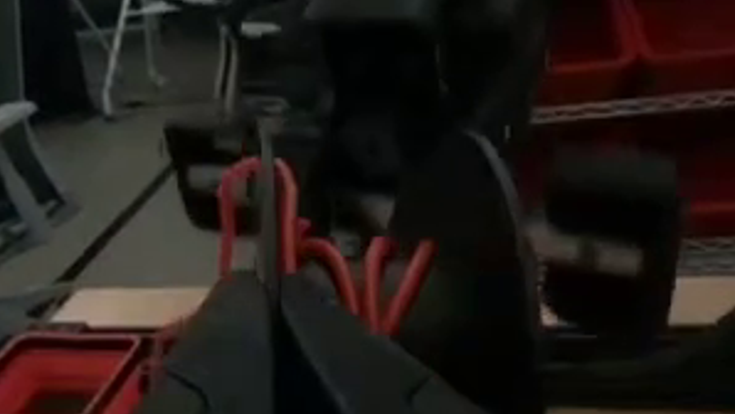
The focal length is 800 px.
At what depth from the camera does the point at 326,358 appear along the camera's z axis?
0.080m

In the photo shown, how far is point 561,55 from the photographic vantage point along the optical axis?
183.7 centimetres

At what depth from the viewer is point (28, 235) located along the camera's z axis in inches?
76.02

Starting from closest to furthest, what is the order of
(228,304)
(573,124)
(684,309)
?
(228,304) → (684,309) → (573,124)

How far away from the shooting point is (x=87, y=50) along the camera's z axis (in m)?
4.692

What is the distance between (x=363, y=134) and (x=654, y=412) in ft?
1.160

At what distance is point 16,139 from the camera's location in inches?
71.25

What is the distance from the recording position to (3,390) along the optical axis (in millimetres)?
564

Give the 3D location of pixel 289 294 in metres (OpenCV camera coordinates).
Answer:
(-0.010, 0.011, 0.098)

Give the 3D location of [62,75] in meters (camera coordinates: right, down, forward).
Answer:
(-1.693, -0.737, 4.213)

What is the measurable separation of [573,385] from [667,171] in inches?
13.39

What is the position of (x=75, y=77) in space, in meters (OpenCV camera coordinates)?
(-1.647, -0.733, 4.284)

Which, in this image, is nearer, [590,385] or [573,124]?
[590,385]

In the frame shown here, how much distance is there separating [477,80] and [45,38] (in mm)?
4265

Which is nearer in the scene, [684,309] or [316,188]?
[316,188]

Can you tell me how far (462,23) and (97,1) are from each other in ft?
15.719

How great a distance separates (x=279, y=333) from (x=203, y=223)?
259 millimetres

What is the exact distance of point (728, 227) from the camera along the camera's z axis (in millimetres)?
1787

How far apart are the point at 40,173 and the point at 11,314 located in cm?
46.4

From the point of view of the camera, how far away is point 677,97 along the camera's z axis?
69.56 inches

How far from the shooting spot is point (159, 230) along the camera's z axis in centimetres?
289.7

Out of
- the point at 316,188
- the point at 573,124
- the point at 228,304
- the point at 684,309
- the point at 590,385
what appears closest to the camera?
the point at 228,304

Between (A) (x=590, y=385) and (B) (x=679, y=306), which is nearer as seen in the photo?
(A) (x=590, y=385)
